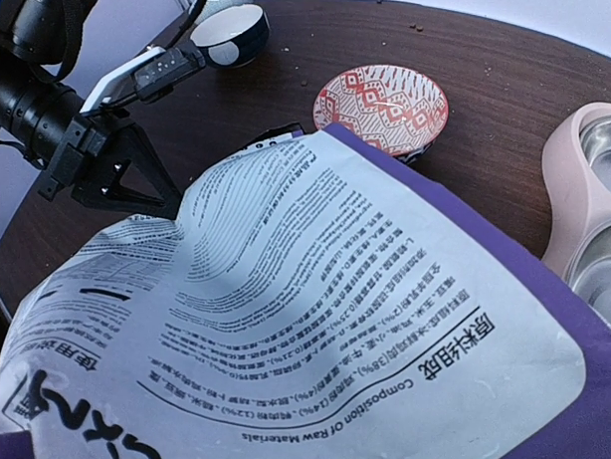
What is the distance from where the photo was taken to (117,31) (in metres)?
0.54

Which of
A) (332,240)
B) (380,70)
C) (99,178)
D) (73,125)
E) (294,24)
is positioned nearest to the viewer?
(332,240)

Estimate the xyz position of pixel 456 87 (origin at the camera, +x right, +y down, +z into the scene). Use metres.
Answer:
(0.173, -0.164, 0.339)

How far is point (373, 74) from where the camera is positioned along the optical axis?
30.2 centimetres

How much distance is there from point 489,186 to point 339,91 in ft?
0.55

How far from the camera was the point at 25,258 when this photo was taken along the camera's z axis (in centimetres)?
38.8

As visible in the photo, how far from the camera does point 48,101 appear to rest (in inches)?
7.30

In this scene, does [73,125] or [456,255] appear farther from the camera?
[73,125]

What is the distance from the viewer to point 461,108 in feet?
1.06

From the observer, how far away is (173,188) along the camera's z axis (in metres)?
0.25

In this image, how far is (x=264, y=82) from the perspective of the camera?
412mm

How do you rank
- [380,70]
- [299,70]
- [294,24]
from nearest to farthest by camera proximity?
[380,70] → [299,70] → [294,24]

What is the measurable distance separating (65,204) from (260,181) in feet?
1.36

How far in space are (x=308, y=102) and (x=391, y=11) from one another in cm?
24.1

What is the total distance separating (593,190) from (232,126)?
37.6cm

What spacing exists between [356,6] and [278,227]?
0.49 metres

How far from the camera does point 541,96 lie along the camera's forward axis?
1.008 feet

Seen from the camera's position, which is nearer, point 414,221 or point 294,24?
point 414,221

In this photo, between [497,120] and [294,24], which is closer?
[497,120]

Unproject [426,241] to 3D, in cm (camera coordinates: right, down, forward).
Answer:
(3.9, 0.4, 10.4)

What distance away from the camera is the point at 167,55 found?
19.3cm

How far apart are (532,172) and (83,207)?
53.7 centimetres

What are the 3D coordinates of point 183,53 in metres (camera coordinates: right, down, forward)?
(-0.082, -0.118, 0.196)
